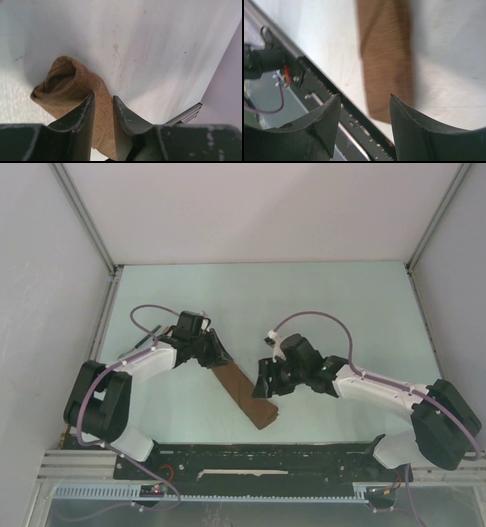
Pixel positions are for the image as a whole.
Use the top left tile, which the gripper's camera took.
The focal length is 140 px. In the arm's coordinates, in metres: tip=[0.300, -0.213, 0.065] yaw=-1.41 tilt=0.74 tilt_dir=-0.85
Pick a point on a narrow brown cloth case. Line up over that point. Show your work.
Narrow brown cloth case: pixel (72, 84)
Where the gripper would land: (91, 89)
Gap right in the picture ≈ -0.021 m
Gap up in the picture ≈ 0.015 m
Picture right, in the arm's axes = (cos(yaw), sin(yaw)) = (cos(-1.41), sin(-1.41)) = (0.160, -0.987)
Picture up, in the arm's axes = (-sin(yaw), cos(yaw)) = (0.987, 0.160)
Move = gap right × picture right + gap up × picture up = -0.021 × (0.160, -0.987) + 0.015 × (0.987, 0.160) = (0.011, 0.023) m
Target = tip + move = (0.300, -0.213) + (0.011, 0.023) = (0.311, -0.190) m
Length of the move = √(0.011² + 0.023²) = 0.025 m
Already lined up (within 0.02 m)? 0.025 ≥ 0.02, so no
